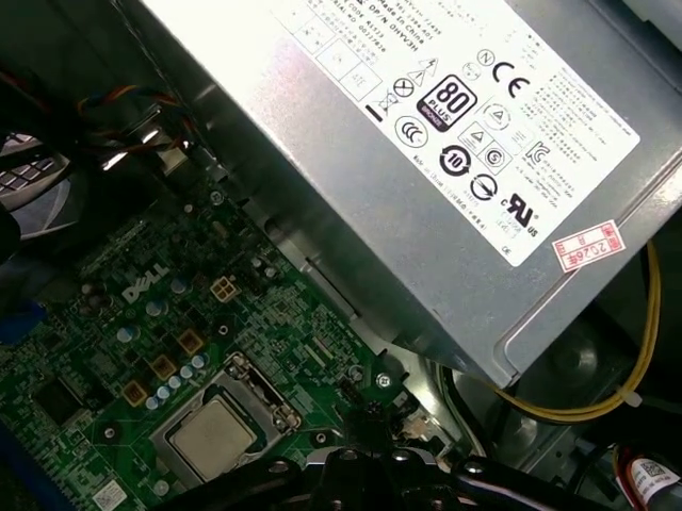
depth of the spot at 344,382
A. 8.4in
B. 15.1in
A
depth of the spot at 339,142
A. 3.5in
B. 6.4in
A
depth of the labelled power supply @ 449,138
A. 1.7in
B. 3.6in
B
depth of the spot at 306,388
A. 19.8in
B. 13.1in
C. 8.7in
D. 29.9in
C
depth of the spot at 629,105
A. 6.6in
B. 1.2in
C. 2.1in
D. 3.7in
D
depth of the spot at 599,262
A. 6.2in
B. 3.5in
B
